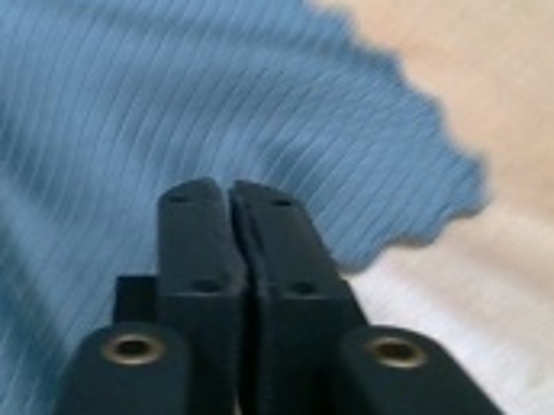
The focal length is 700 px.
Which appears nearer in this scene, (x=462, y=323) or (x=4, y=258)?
(x=4, y=258)

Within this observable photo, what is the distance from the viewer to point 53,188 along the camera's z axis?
0.359ft

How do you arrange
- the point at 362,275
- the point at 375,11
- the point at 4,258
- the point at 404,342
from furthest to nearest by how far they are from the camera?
1. the point at 375,11
2. the point at 362,275
3. the point at 4,258
4. the point at 404,342

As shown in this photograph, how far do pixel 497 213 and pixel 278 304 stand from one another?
66 millimetres

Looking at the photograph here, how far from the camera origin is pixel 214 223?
0.298 ft

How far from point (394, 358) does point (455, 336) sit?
6.0cm

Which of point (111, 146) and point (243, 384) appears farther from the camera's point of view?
point (111, 146)

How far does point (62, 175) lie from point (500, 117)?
89mm

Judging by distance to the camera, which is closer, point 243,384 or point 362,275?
point 243,384

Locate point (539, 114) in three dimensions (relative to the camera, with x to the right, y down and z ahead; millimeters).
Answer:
(52, -19, 153)

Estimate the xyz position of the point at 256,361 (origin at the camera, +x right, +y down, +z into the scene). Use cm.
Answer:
(-0.3, 1.7, 8.0)

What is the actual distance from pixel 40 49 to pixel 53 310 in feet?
0.186

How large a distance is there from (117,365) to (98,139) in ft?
0.198

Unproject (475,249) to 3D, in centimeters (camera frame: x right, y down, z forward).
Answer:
(3.3, 0.7, 12.8)

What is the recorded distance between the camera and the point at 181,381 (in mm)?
64

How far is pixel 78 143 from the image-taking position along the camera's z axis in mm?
115

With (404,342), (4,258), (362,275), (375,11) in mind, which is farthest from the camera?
(375,11)

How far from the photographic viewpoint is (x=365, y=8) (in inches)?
6.43

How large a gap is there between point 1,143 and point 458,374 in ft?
0.273

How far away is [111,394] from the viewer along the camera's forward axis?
0.198 ft

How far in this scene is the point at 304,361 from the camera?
0.253ft

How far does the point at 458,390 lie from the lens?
0.066 m

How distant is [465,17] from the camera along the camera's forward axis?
0.539ft
